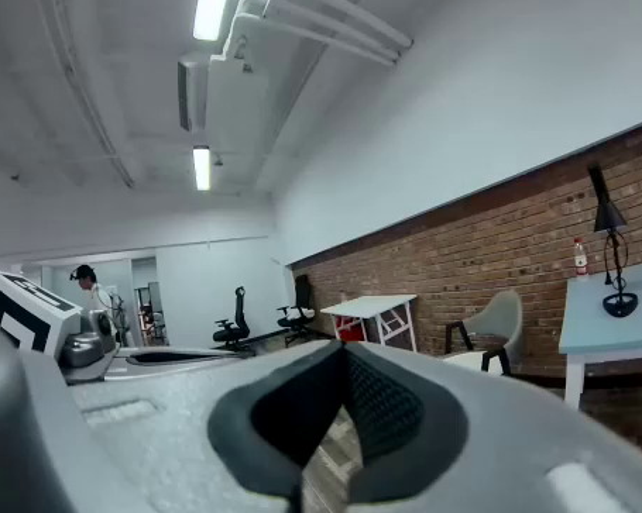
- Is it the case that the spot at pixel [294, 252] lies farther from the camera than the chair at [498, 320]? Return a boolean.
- true
